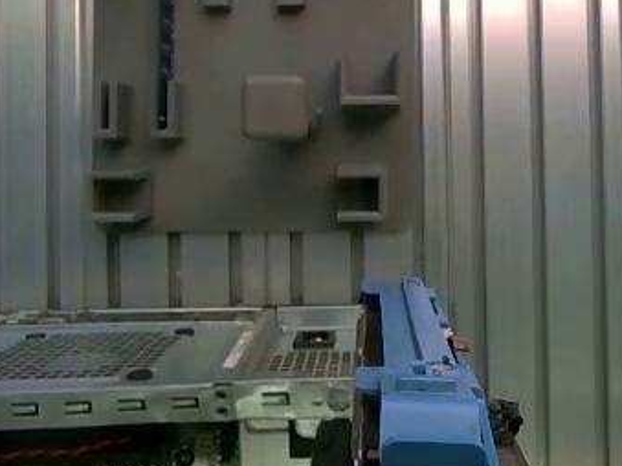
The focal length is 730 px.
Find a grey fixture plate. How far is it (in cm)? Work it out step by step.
Location: (257, 37)
Opposite edges: (94, 65), (417, 65)
Size in pixels = 417 - 94 = 323 px
Physical size ~ 20.7 cm
Distance = focal length * physical size / size in pixels = 730 * 20.7 / 323 = 46.8 cm
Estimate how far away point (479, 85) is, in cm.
47.6
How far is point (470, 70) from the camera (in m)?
0.476
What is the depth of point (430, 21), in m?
0.476
